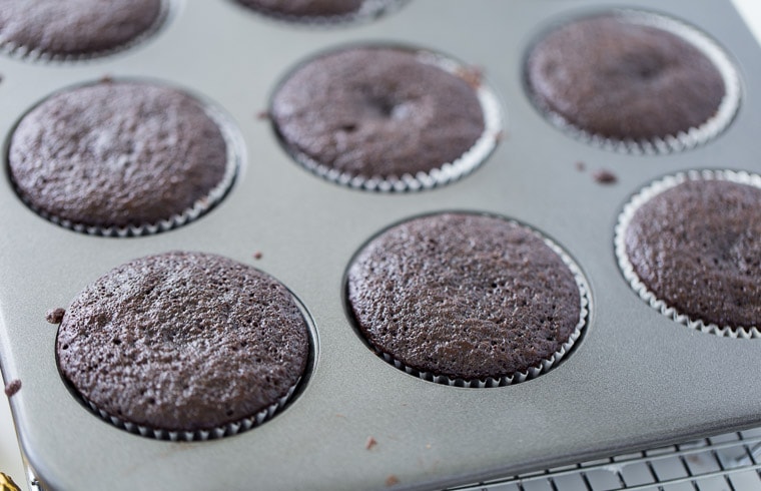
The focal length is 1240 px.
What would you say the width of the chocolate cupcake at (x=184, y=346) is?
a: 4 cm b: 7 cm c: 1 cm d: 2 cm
b

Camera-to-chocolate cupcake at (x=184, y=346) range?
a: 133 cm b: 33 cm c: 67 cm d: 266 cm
b

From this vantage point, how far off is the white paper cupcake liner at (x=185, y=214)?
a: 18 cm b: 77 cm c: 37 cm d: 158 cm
c

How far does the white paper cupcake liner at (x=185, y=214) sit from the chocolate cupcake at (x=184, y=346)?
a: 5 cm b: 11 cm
a

